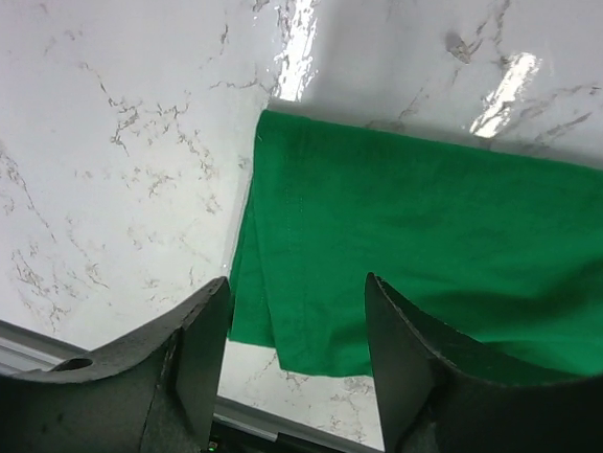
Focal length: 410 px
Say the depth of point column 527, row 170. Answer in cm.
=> 15.9
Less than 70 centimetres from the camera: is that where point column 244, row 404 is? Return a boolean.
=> true
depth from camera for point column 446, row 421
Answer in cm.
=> 6.1
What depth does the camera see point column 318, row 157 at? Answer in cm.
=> 16.8
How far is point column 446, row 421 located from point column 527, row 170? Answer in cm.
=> 12.9
